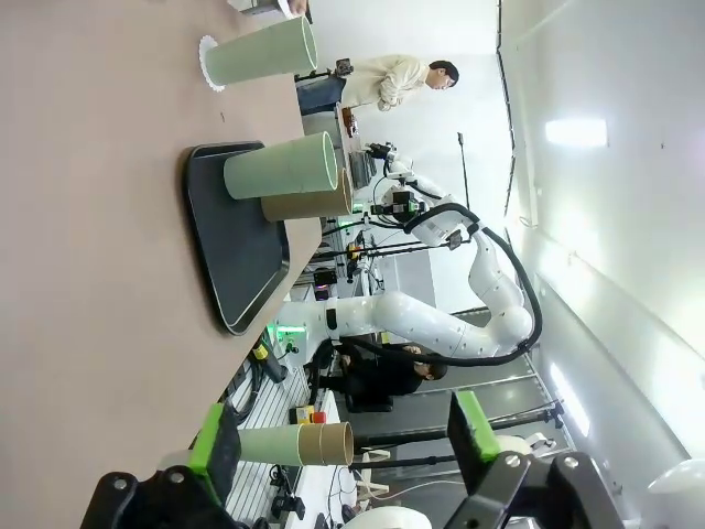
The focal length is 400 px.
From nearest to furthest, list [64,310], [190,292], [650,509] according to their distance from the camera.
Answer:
[64,310] → [190,292] → [650,509]

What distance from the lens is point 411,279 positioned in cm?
261.9

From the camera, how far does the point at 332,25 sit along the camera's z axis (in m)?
2.733

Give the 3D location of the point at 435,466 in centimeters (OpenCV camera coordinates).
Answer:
(73.6, 169.4, 308.0)

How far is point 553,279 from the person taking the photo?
3.617 meters

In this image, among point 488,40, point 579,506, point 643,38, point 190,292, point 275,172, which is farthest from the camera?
point 488,40

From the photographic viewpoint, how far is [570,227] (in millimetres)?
3182

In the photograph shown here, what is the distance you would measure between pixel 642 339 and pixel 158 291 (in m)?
2.979

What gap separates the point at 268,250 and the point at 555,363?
13.066 ft

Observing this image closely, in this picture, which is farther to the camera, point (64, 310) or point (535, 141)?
point (535, 141)

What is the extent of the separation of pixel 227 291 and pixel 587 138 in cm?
305.4

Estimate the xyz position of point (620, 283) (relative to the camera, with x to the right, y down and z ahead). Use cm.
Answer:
(202.8, 11.4, 251.0)

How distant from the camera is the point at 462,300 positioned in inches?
142.20

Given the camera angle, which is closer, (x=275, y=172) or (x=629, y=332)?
(x=275, y=172)

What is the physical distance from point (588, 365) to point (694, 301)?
1556 mm

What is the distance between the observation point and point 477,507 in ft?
0.249

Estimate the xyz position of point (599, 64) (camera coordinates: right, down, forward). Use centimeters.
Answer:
(179.3, -146.1, 219.5)

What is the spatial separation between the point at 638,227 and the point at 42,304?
2.976 meters

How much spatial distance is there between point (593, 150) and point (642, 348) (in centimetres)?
153.0

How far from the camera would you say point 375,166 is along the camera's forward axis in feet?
9.092

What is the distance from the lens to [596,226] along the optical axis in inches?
108.67

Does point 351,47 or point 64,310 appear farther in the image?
point 351,47

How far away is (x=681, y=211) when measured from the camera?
1.741 metres
